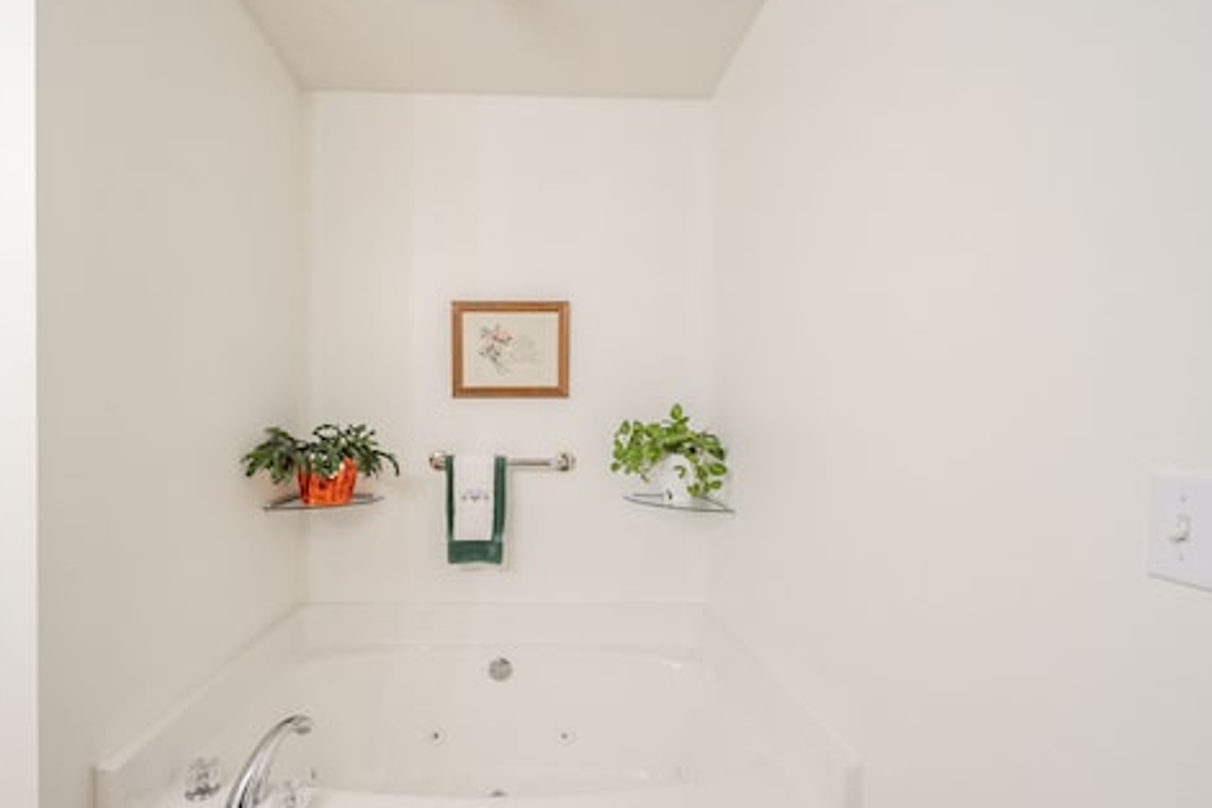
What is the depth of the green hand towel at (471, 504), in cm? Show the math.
Edges: (475, 457), (475, 564)
Real size ≈ 35.5 cm
Apparent size = 564 − 457 = 107 px
Focal length ≈ 580 px
Depth = focal length × real size ÷ apparent size = 580 × 35.5 ÷ 107 = 192.4 cm
